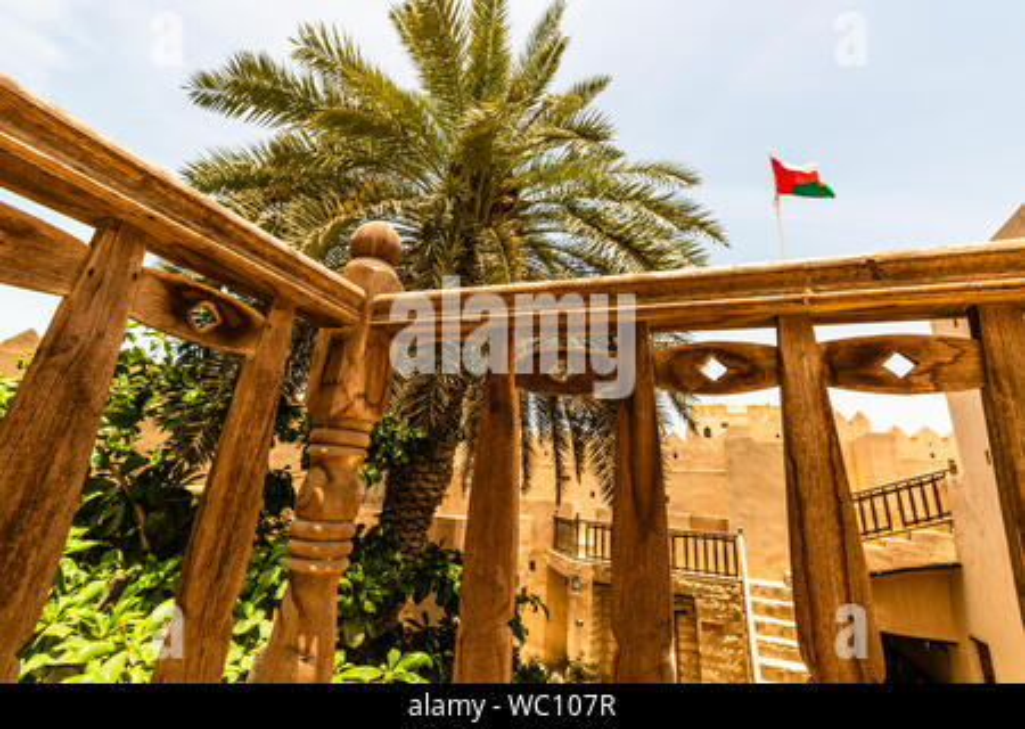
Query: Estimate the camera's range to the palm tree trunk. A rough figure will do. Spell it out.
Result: twelve feet
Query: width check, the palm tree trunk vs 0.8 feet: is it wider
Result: yep
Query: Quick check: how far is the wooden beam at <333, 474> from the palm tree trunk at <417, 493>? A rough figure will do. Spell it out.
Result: eight feet
